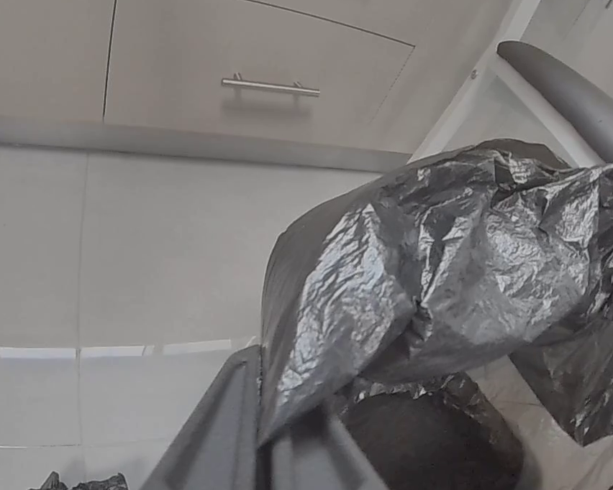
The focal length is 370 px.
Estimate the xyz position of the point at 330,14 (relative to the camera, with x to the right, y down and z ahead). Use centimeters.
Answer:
(4.0, -30.8, 44.3)

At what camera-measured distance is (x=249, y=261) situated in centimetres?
58.4

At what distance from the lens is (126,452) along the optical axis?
363mm

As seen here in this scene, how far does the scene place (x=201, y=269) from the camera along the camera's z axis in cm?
53.8

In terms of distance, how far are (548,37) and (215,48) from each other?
662mm

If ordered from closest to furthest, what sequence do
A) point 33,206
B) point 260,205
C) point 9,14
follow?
point 9,14
point 33,206
point 260,205

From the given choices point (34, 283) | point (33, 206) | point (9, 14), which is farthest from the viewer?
point (33, 206)

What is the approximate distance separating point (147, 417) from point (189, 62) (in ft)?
1.466

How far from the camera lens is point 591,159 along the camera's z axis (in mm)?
278

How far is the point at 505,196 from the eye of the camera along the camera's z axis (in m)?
0.077

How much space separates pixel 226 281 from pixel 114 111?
0.297 metres

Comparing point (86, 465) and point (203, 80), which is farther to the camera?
point (203, 80)

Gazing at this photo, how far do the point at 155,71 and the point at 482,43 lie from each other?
556mm

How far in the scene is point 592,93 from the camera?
30.0 cm

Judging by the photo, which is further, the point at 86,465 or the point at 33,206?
the point at 33,206

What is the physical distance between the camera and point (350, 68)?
20.99 inches

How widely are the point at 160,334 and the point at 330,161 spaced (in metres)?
0.506

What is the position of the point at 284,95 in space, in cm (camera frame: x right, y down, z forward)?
(-3.1, -22.8, 53.9)

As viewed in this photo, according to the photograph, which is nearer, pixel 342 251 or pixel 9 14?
pixel 342 251

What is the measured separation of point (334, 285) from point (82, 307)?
1.525ft

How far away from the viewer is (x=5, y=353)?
0.350 metres

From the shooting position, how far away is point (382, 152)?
79.6cm

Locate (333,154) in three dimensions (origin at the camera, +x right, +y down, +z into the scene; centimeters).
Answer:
(5.9, -18.9, 76.7)
